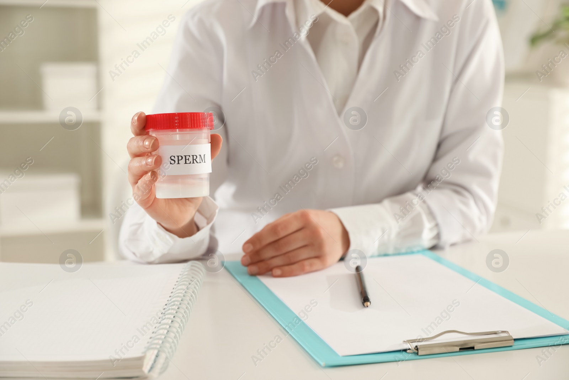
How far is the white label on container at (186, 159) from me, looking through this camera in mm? The camera is 773 mm from the white label on container at (186, 159).
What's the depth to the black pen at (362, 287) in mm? Approximately 837 mm.
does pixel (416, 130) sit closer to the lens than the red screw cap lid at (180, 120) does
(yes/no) no
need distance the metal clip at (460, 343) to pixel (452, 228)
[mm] They're about 359 mm apart.
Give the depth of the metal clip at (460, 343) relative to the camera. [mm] Around 715 mm.
